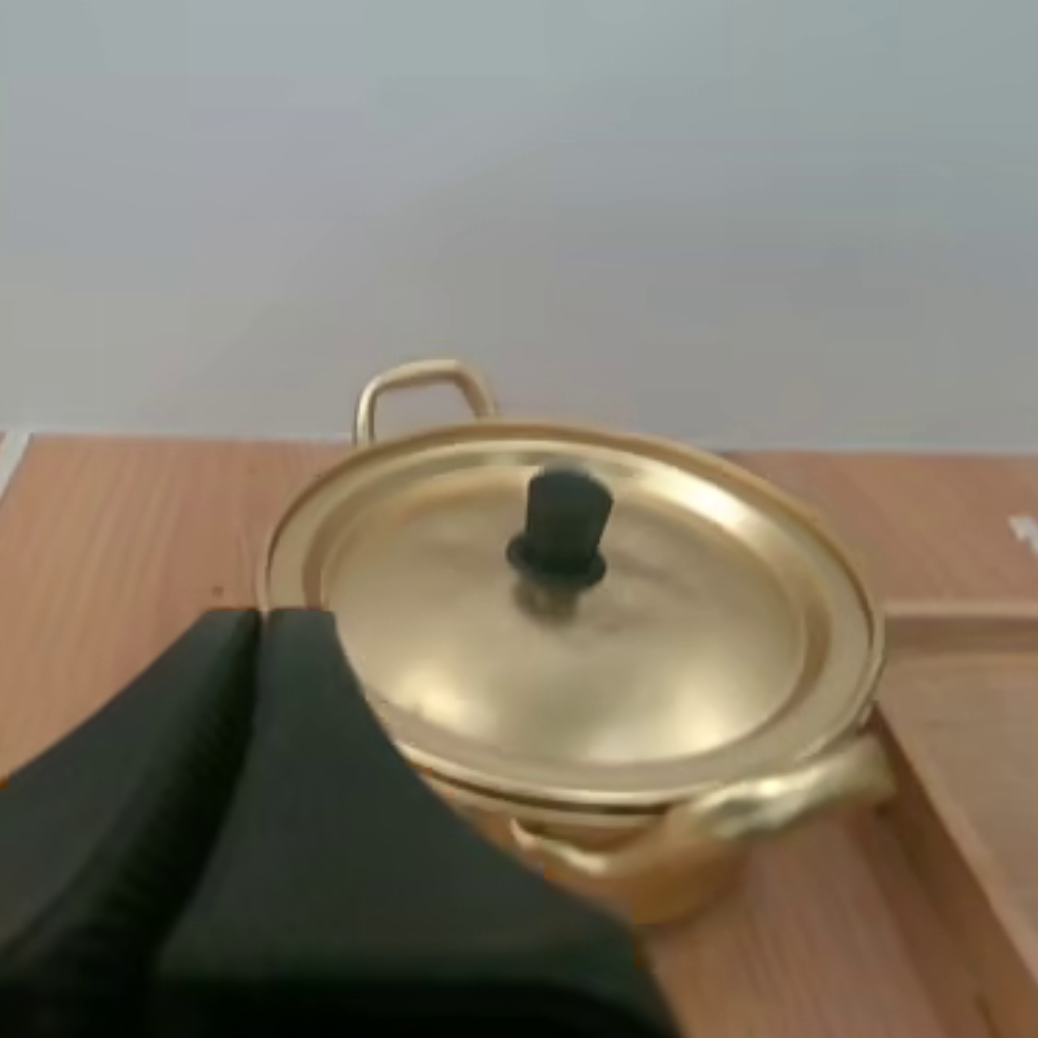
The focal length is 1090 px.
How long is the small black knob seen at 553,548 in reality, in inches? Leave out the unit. 1.2
